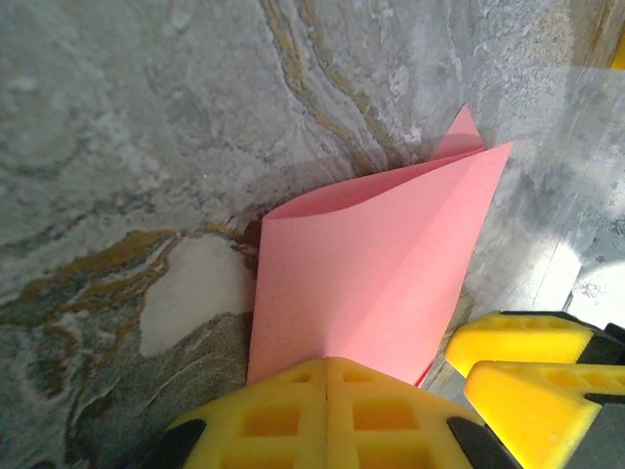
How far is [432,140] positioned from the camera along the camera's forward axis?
93mm

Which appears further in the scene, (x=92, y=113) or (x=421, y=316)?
(x=421, y=316)

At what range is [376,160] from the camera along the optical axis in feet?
0.260

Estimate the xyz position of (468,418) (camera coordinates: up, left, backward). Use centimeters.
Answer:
(-3.1, -2.5, -6.3)

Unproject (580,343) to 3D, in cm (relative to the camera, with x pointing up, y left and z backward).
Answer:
(-4.8, -11.7, -16.9)

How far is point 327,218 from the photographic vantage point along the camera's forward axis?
2.81 inches

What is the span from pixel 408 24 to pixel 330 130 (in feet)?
0.086

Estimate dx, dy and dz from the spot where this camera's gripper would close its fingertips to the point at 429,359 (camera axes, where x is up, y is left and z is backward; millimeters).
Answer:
(-16, -45, -66)

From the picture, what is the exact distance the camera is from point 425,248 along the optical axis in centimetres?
11.0

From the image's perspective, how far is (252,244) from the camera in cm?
6.3

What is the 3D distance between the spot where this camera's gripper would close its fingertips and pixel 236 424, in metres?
0.033

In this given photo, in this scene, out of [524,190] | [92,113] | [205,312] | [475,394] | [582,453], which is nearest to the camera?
[92,113]

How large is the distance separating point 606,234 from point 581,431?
0.606m

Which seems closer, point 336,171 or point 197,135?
point 197,135

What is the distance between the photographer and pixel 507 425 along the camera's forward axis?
134 mm

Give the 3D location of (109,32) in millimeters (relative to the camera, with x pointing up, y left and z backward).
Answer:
(20, 21, -38)

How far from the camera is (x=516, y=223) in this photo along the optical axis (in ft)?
0.595

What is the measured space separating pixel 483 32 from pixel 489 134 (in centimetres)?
3.4

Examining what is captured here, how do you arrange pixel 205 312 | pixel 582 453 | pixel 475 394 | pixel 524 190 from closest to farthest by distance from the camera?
pixel 205 312 < pixel 582 453 < pixel 475 394 < pixel 524 190

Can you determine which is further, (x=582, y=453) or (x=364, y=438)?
(x=582, y=453)

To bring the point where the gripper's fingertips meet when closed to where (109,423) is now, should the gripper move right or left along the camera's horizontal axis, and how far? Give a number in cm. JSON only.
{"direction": "left", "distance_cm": 3.1}

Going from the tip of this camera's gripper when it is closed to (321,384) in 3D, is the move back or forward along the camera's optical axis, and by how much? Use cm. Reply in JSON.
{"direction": "back", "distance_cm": 1.7}

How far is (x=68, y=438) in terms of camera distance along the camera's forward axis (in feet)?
0.167

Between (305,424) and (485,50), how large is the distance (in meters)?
0.096

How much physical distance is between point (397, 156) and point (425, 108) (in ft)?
0.042

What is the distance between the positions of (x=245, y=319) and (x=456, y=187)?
0.073 meters

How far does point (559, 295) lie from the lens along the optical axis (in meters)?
0.461
